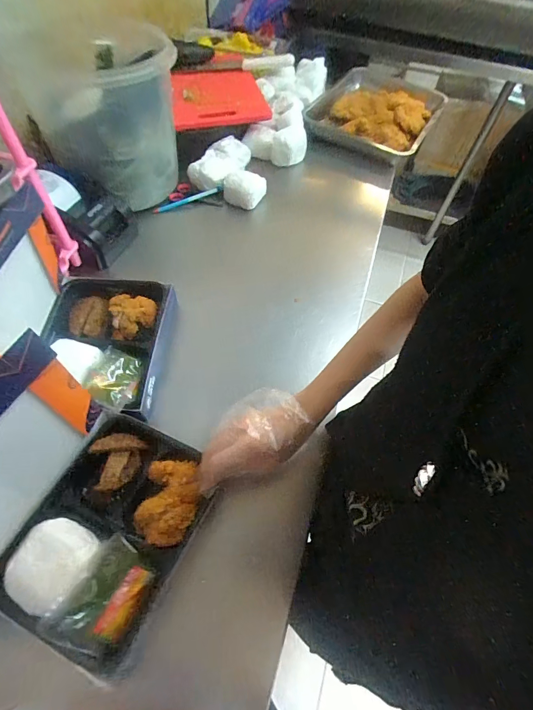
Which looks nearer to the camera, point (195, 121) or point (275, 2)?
point (195, 121)

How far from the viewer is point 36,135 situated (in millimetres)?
653

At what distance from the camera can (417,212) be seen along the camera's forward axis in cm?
179.6

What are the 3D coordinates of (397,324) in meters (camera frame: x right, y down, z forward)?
(0.150, -0.035, 0.416)

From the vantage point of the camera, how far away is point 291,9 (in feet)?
3.25

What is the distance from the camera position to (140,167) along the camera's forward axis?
670 mm

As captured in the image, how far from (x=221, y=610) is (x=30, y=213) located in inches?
23.71

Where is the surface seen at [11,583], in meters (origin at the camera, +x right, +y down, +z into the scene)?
(-0.247, 0.222, 0.353)

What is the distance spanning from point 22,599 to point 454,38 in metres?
1.56

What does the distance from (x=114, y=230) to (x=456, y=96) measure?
157.8cm

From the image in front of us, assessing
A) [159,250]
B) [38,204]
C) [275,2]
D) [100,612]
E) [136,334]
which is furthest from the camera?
[275,2]

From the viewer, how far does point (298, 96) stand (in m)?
0.89

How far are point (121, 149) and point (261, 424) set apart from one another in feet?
1.77

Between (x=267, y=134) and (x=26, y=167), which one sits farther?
(x=267, y=134)

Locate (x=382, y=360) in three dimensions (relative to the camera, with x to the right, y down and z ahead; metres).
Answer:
(0.136, 0.006, 0.425)

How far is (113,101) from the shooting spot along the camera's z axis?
53.7 centimetres

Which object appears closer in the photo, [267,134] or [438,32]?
[267,134]

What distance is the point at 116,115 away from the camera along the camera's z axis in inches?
22.01

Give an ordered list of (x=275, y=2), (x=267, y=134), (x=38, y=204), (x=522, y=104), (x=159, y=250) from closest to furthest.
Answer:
(x=38, y=204) → (x=159, y=250) → (x=267, y=134) → (x=275, y=2) → (x=522, y=104)

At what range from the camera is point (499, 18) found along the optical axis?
1.08 metres

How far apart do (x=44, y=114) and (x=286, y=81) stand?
0.57 m

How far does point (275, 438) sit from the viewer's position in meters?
0.40

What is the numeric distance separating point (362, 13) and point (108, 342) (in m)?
1.25
